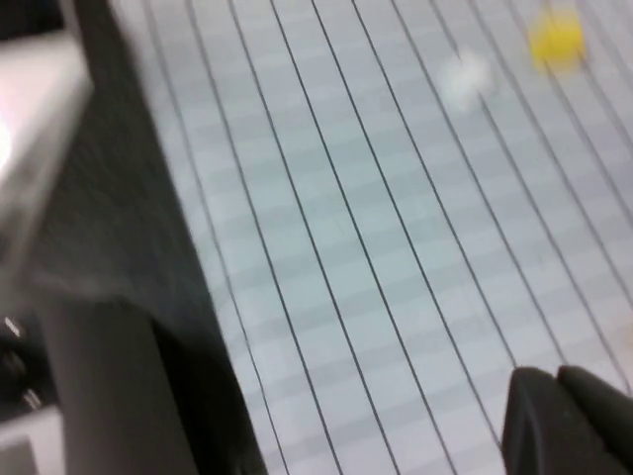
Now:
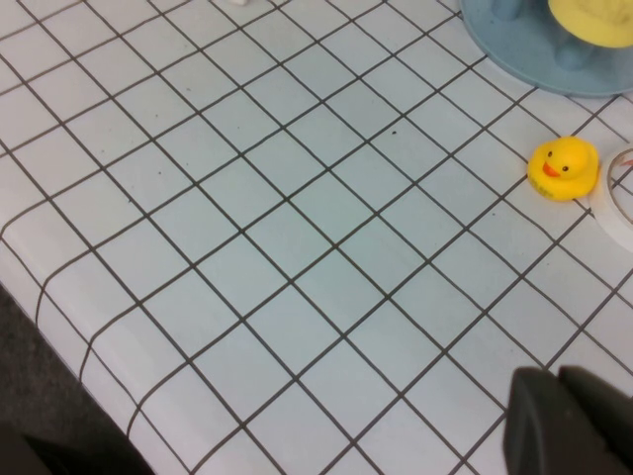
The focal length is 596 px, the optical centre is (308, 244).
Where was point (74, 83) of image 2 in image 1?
[303, 130]
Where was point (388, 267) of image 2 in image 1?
[488, 377]
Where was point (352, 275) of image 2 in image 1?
[456, 372]
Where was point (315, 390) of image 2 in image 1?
[392, 450]
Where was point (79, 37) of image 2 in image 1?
[319, 90]
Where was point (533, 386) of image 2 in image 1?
on the gripper
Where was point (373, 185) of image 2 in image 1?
[504, 302]
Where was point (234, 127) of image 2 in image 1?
[411, 210]
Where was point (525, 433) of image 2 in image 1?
on the gripper
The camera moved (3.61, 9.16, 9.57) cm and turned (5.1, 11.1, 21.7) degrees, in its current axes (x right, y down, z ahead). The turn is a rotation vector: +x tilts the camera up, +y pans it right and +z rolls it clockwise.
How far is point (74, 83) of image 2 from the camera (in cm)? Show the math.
In image 1: (303, 130)
Lens distortion: small
With the camera's turn undone = (303, 130) rotated by (-5.1, -11.1, -21.7) degrees = (156, 213)
Disparity in y = 213 - 83 = 130 px
Pixels from centre = 213 - 244 = -31 px
Depth = (focal length * move down - pixels from centre * move ahead) / disparity = (596 * 9.16 - (-31) * 9.57) / 130 = (5459.36 - (-296.67)) / 130 = 5756.03 / 130 = 44.3 cm
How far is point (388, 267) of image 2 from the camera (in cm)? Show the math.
In image 1: (488, 377)
Lens distortion: small
With the camera's turn undone = (488, 377) rotated by (-5.1, -11.1, -21.7) degrees = (417, 372)
Disparity in y = 372 - 267 = 105 px
Pixels from centre = 372 - 244 = 128 px
Depth = (focal length * move down - pixels from centre * move ahead) / disparity = (596 * 9.16 - 128 * 9.57) / 105 = (5459.36 - 1224.96) / 105 = 4234.4 / 105 = 40.3 cm
